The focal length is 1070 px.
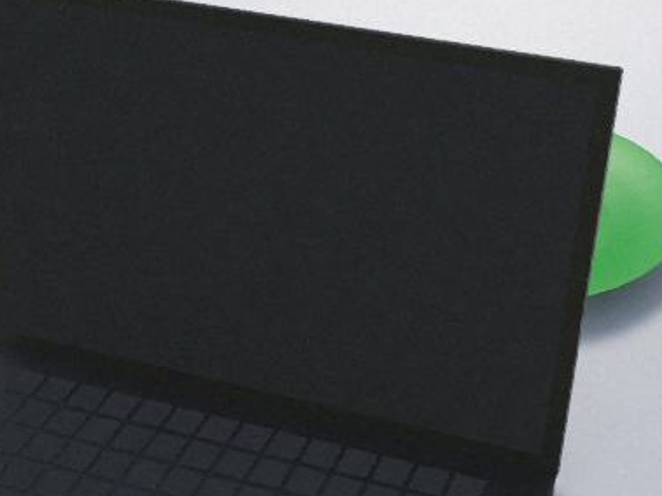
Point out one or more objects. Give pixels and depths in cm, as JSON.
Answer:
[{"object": "laptop", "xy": [220, 381], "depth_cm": 57.5}]

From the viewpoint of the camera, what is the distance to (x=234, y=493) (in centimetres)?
52.2

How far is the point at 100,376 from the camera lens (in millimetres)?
597

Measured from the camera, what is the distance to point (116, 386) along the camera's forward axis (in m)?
0.590

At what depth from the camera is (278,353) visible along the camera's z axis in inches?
21.89

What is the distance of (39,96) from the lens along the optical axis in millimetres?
574

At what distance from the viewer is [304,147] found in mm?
522

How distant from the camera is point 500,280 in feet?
1.636

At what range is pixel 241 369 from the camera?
1.860 ft
